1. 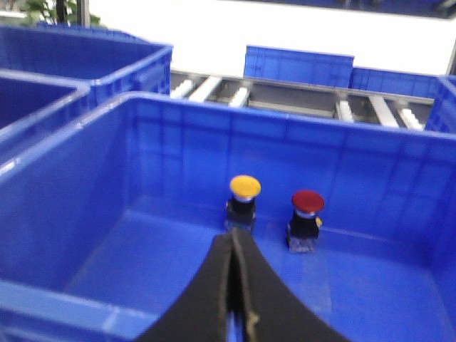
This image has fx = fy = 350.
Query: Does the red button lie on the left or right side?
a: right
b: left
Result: a
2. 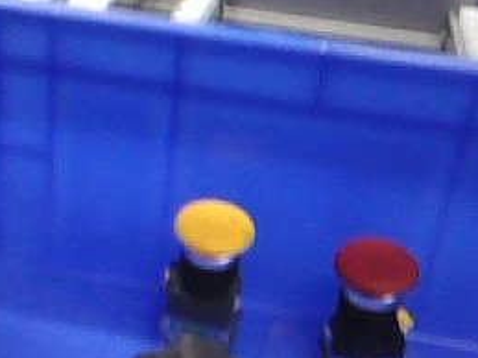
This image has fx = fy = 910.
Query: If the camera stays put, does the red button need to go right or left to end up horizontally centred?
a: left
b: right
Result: a
